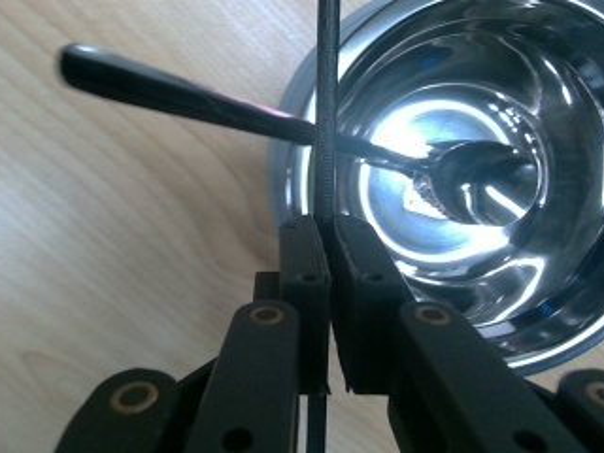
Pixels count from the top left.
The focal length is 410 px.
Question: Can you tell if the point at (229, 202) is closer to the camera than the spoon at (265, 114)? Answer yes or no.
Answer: No.

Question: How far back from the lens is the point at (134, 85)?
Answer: 4in.

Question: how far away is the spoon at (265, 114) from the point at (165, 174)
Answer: 3in.

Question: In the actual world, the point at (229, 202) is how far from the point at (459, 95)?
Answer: 4in.

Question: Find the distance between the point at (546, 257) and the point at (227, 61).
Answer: 6in.

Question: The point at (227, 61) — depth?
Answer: 7in.

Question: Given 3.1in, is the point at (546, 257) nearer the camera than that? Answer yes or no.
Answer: No.

